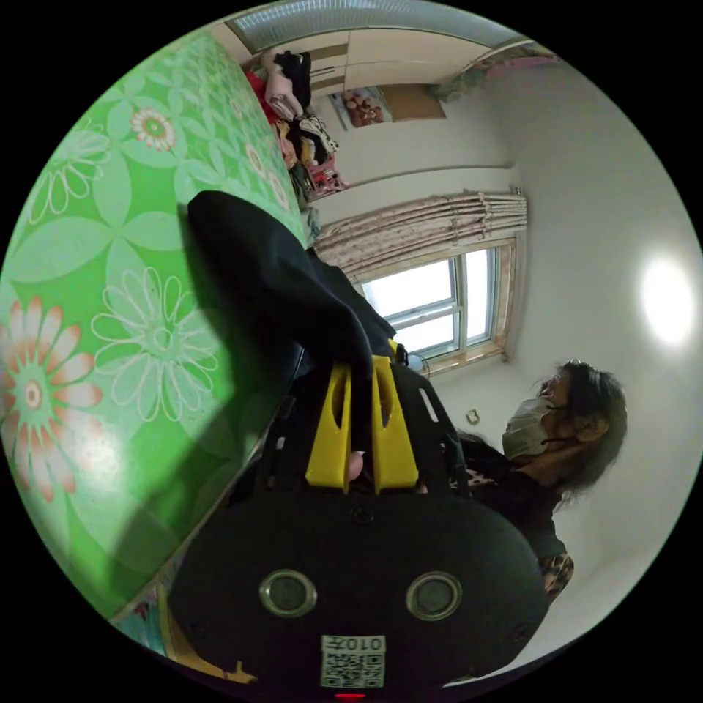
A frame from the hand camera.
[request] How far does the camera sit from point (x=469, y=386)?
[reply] 276 cm
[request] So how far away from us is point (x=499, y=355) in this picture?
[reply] 290 cm
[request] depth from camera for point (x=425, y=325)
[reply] 282 cm
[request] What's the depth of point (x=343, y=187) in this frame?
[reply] 144 cm
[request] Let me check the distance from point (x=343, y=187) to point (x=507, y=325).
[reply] 287 cm
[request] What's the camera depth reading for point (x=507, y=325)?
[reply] 260 cm
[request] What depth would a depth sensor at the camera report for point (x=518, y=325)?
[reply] 240 cm
